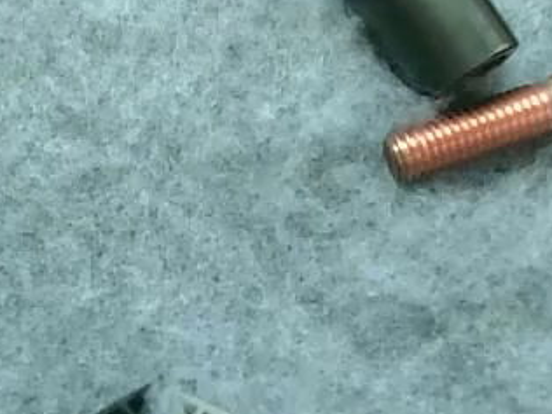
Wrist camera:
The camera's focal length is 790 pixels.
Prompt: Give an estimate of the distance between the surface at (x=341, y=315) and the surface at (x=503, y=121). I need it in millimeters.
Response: 42

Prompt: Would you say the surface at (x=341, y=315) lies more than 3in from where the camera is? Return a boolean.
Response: true

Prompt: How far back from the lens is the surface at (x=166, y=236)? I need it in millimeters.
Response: 138

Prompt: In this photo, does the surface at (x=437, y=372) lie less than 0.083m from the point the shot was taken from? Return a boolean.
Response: false

